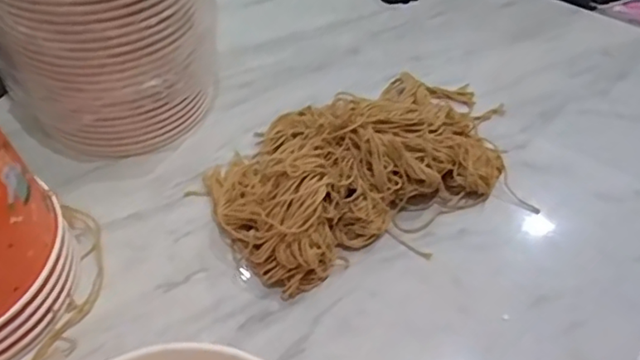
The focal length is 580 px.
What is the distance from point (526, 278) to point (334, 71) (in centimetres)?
29.2

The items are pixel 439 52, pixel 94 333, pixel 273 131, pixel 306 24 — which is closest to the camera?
pixel 94 333

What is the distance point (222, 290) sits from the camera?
17.47 inches

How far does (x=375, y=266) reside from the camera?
46.4 cm

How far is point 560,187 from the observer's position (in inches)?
20.48

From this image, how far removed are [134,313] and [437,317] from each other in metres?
0.225

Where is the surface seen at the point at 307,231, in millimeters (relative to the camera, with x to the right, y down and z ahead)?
(-9, 37, 421)

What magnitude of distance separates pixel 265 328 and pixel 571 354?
0.226m

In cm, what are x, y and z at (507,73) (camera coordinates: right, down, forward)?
(19.9, -11.3, 61.8)

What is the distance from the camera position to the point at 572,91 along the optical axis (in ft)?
1.973

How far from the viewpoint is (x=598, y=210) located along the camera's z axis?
0.507 meters

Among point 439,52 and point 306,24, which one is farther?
point 306,24

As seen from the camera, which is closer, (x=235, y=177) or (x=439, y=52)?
(x=235, y=177)

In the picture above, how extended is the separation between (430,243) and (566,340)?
0.123 m

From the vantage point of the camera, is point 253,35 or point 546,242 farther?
point 253,35

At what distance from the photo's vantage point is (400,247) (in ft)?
1.554

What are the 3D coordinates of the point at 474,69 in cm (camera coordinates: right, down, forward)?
(16.5, -11.8, 62.0)

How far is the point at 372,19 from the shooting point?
68.5 centimetres

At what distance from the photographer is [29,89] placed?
48.8 cm

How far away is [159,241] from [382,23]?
14.75 inches

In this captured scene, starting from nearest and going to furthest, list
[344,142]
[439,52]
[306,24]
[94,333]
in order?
1. [94,333]
2. [344,142]
3. [439,52]
4. [306,24]

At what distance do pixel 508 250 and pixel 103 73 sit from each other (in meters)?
0.355

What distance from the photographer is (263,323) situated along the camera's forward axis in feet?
1.407
